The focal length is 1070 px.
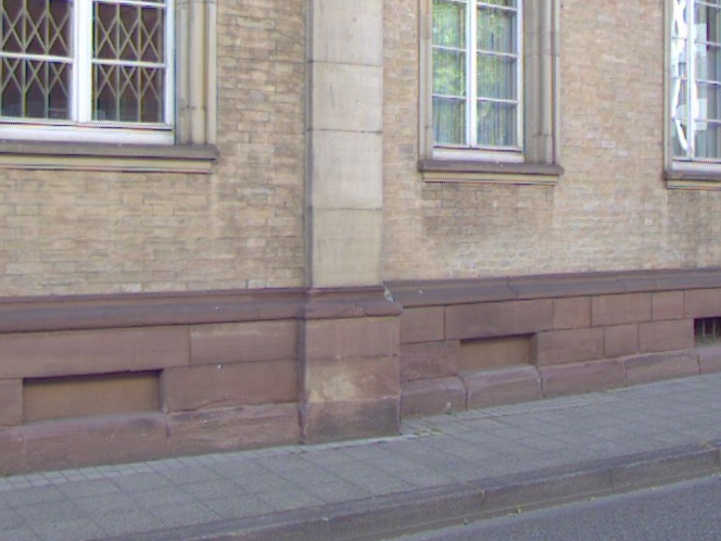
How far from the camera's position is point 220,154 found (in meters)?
6.64

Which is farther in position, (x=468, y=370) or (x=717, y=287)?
(x=717, y=287)

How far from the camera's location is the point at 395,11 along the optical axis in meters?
7.65

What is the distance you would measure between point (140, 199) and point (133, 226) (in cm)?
17

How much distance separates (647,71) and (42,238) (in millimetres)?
5831

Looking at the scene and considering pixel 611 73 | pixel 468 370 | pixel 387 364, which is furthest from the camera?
pixel 611 73

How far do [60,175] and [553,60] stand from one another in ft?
14.5

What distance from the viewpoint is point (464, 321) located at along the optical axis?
815 cm

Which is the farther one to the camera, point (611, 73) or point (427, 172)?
point (611, 73)

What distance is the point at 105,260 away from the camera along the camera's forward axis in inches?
248

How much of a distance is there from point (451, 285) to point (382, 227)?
74cm

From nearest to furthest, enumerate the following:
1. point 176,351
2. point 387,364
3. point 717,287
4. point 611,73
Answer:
point 176,351, point 387,364, point 611,73, point 717,287

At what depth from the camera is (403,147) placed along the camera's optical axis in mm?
7781

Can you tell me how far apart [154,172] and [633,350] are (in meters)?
4.86

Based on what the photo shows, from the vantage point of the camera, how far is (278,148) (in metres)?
6.87

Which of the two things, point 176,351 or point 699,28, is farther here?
point 699,28

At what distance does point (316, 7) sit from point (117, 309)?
225cm

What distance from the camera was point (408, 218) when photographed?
7.85 meters

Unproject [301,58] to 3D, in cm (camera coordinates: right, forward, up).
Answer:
(-39, 686, 133)

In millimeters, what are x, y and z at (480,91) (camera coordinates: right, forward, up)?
(965, 8575, 1380)

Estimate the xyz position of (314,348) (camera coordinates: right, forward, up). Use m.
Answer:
(-0.30, 6.85, -0.47)

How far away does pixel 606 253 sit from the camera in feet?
30.7

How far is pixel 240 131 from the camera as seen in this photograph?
6.69m
